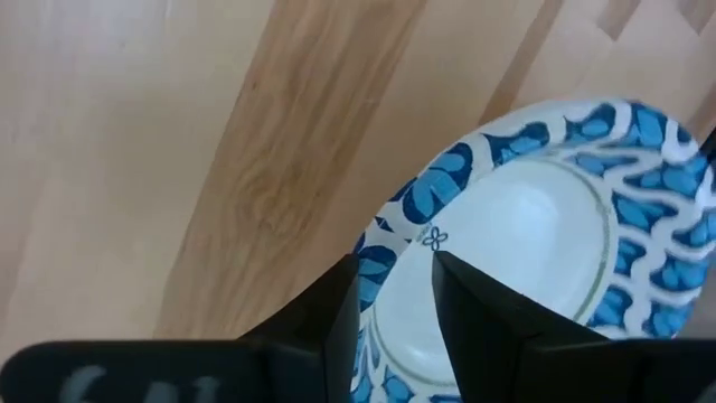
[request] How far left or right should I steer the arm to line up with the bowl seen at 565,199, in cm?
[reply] 8.1 centimetres to the right
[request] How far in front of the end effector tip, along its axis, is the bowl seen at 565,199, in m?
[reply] 0.057 metres
